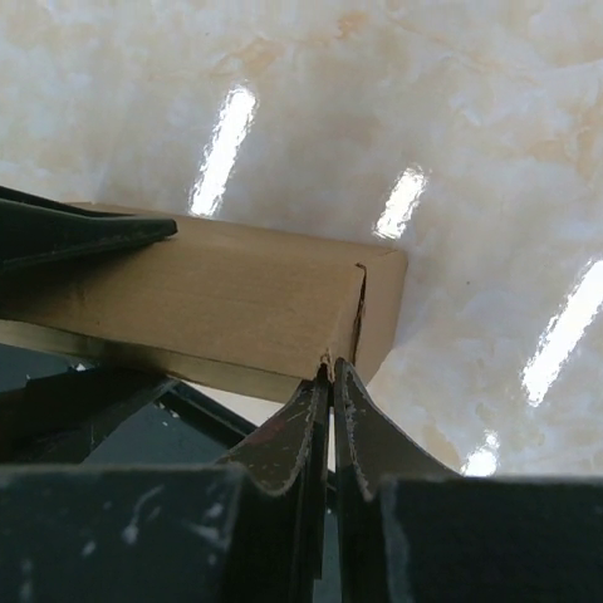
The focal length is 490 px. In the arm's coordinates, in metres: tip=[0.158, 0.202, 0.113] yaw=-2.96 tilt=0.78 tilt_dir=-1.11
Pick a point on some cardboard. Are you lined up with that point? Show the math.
Cardboard: at (238, 308)
Where the gripper would land if lowered straight down: (362, 344)
Offset right in the picture ≈ -0.027 m
Offset up in the picture ≈ 0.019 m
Picture right, in the arm's axes = (cos(yaw), sin(yaw)) = (cos(-2.96), sin(-2.96)) = (-0.984, -0.181)
Picture up, in the arm's axes = (-sin(yaw), cos(yaw)) = (0.181, -0.984)
Move = offset right × picture right + offset up × picture up = -0.027 × (-0.984, -0.181) + 0.019 × (0.181, -0.984) = (0.030, -0.014) m
Goal = tip + move = (0.158, 0.202) + (0.030, -0.014) = (0.188, 0.188) m
Distance to move = √(0.030² + (-0.014)²) = 0.033 m
Lined up (within 0.02 m)? 0.033 ≥ 0.02, so no
